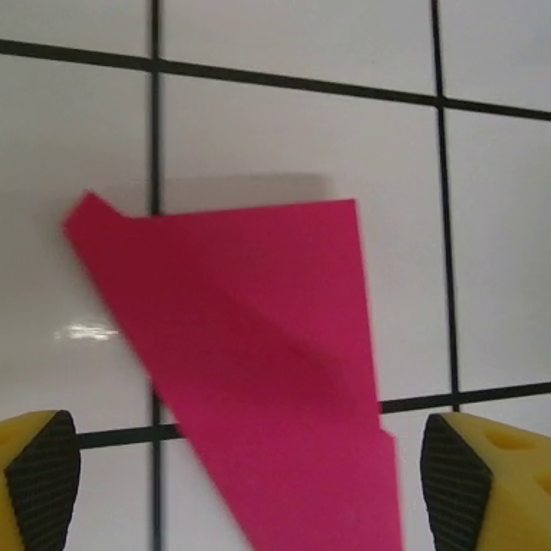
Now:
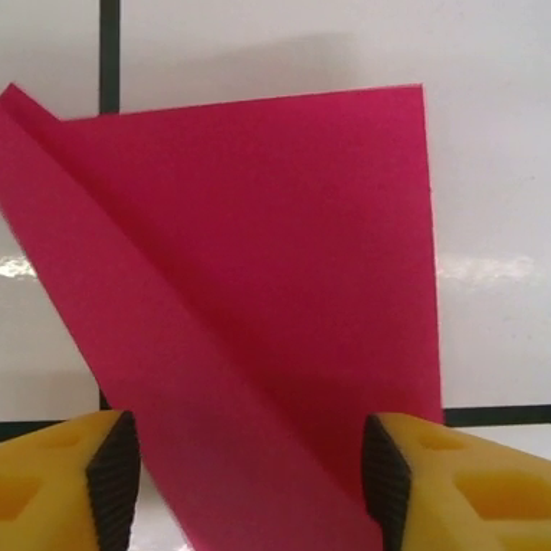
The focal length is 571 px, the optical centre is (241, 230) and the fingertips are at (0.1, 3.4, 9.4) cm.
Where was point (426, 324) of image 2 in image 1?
[365, 352]
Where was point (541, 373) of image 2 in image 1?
[423, 376]
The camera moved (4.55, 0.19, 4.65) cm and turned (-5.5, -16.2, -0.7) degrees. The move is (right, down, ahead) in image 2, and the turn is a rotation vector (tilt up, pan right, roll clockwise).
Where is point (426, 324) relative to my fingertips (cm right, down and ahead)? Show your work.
Same point in image 1: (365, 352)
Lens distortion: small
With the camera's turn undone = (365, 352) rotated by (5.5, 16.2, 0.7) degrees = (545, 308)
Disparity in x = 545 - 426 = 119 px
Pixels from centre = 545 - 241 = 304 px
Depth = (focal length · move right - pixels from centre · move ahead) / disparity = (571 · 4.55 - 304 · 4.65) / 119 = (2598.05 - 1413.6) / 119 = 1184.45 / 119 = 10.0 cm
Right of the camera = (x - centre x) · depth / focal length = (426 - 241) · 10.0 / 571 = 3.2 cm
Down from the camera = (y - centre y) · depth / focal length = (324 - 230) · 10.0 / 571 = 1.6 cm
Offset = (right, down, depth) - fingertips = (3.2, 1.6, 10.0) - (0.1, 3.4, 9.4) = (3.1, -1.8, 0.6) cm
Would the fingertips close on that exact spot? maybe
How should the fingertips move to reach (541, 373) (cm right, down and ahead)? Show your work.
Same point in image 1: (423, 376)
Lens distortion: small
With the camera's turn undone = (423, 376) rotated by (5.5, 16.2, 0.7) degrees = (616, 339)
Disparity in x = 616 - 541 = 75 px
Pixels from centre = 616 - 241 = 375 px
Depth = (focal length · move right - pixels from centre · move ahead) / disparity = (571 · 4.55 - 375 · 4.65) / 75 = (2598.05 - 1743.75) / 75 = 854.3 / 75 = 11.4 cm
Right of the camera = (x - centre x) · depth / focal length = (541 - 241) · 11.4 / 571 = 6.0 cm
Down from the camera = (y - centre y) · depth / focal length = (373 - 230) · 11.4 / 571 = 2.9 cm
Offset = (right, down, depth) - fingertips = (6.0, 2.9, 11.4) - (0.1, 3.4, 9.4) = (5.9, -0.5, 2.0) cm
Would the fingertips close on that exact spot? no
